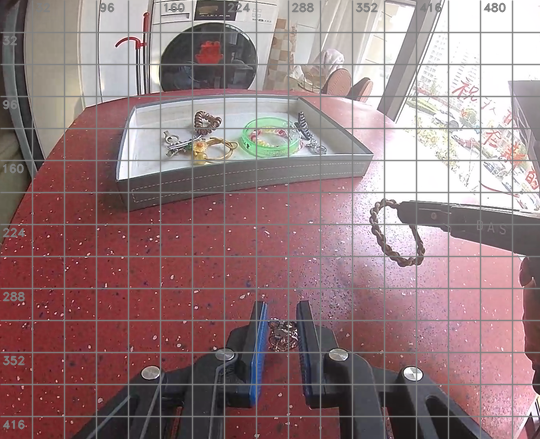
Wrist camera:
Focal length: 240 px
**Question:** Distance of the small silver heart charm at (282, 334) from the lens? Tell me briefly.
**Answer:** About 12 centimeters from the camera.

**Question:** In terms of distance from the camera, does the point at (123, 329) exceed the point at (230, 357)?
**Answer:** yes

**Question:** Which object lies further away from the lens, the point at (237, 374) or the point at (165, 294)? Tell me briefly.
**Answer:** That's the point at (165, 294).

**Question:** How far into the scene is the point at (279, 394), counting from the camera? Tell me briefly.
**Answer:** I'd say 12 centimeters.

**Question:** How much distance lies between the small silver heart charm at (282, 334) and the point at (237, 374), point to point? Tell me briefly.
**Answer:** Approximately 6 centimeters.

